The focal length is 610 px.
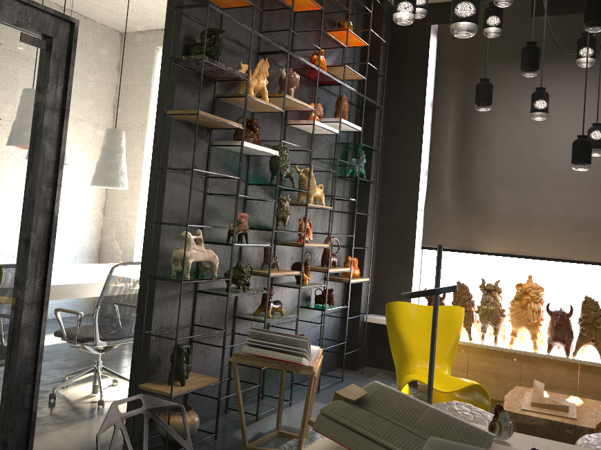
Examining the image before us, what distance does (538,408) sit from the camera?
167 inches

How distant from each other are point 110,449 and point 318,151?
4.03 metres

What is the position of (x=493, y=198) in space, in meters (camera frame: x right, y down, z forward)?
(1.92, -0.26, 6.01)

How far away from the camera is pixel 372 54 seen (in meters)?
6.39

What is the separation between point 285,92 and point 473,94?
8.20ft

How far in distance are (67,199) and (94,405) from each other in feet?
3.95

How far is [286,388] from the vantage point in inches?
214

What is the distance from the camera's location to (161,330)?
3927 mm

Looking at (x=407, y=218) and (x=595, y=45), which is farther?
(x=407, y=218)

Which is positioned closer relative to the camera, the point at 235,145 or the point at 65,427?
the point at 65,427

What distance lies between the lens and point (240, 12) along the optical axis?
14.5 ft

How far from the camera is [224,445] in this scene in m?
4.02

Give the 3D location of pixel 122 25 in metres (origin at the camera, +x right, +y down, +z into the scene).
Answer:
(-1.03, -1.16, 3.52)

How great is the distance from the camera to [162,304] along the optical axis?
12.9 feet

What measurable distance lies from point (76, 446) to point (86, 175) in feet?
4.93

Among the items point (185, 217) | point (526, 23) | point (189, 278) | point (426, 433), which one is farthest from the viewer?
point (526, 23)

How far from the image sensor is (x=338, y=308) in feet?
18.5

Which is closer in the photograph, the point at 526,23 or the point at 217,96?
the point at 217,96

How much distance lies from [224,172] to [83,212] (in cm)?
124

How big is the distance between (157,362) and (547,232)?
12.6ft

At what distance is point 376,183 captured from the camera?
6.26 meters

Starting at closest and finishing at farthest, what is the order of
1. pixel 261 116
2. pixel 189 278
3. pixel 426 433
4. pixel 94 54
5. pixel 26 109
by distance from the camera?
pixel 426 433 → pixel 26 109 → pixel 94 54 → pixel 189 278 → pixel 261 116

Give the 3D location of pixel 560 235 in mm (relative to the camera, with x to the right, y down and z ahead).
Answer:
(2460, 101, 5723)
